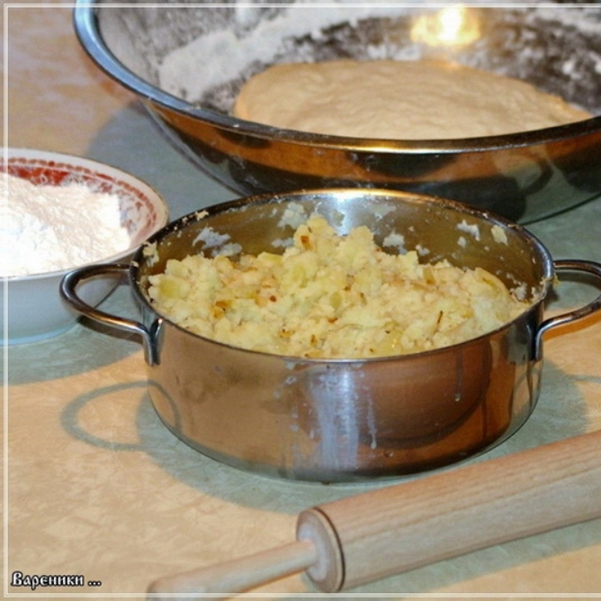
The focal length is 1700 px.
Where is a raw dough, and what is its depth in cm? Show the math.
Position in the image: (398, 101)
Edges: (238, 95), (589, 114)
Size in the image = sqrt((589 - 238)**2 + (114 - 95)**2) = 352 px
Physical size ~ 22.1 cm
Distance from the camera = focal length * physical size / size in the image = 1700 * 22.1 / 352 = 106.7 cm
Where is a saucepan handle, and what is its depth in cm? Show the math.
Position in the image: (104, 316)
Edges: (71, 271), (156, 354)
Size in the image = sqrt((156 - 71)**2 + (354 - 271)**2) = 119 px
Physical size ~ 5.6 cm
Distance from the camera = focal length * physical size / size in the image = 1700 * 5.6 / 119 = 80.0 cm
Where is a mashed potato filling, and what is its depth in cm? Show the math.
Position in the image: (331, 299)
Edges: (148, 291), (528, 304)
Size in the image = sqrt((528 - 148)**2 + (304 - 291)**2) = 380 px
Physical size ~ 19.0 cm
Distance from the camera = focal length * physical size / size in the image = 1700 * 19.0 / 380 = 85.0 cm
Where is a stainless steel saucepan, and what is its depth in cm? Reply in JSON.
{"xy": [345, 391], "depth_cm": 76.1}
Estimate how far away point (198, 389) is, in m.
0.79
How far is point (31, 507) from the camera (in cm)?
79.0
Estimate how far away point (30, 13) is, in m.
1.41
